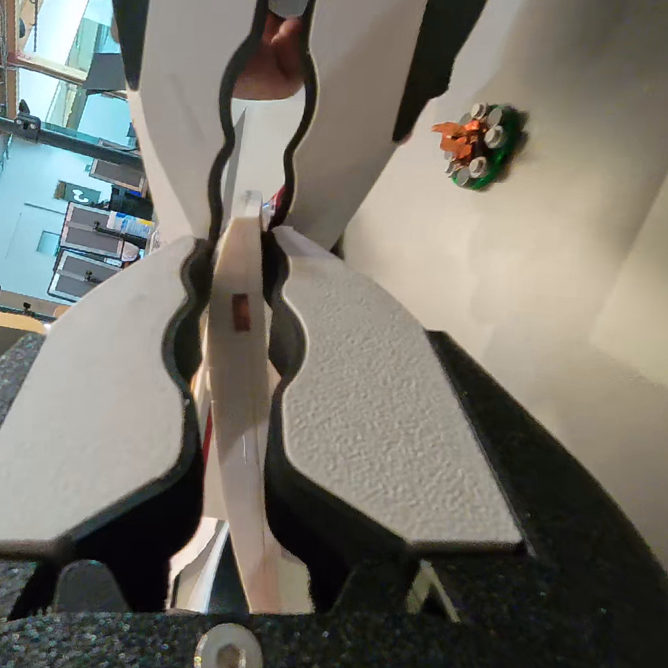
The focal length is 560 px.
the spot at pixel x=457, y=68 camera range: 25cm
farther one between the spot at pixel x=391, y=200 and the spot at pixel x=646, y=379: the spot at pixel x=391, y=200
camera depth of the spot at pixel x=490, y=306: 20cm
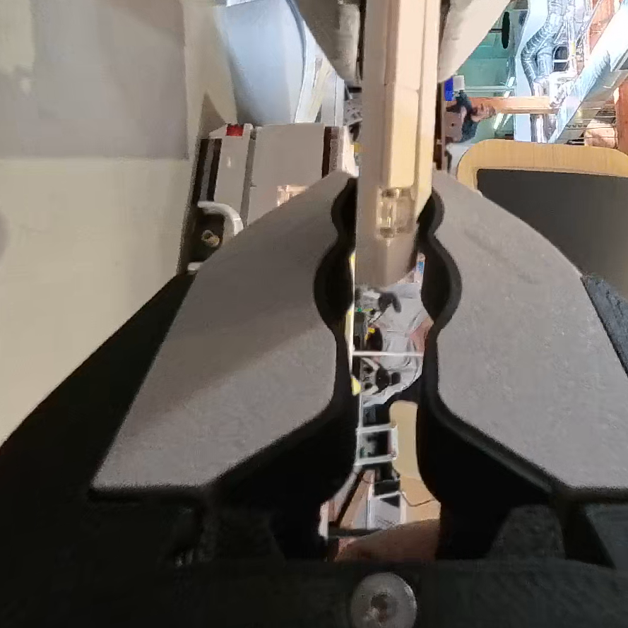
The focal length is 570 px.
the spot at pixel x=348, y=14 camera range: 11cm
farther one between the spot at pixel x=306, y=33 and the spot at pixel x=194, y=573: the spot at pixel x=306, y=33
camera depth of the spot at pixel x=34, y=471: 7cm
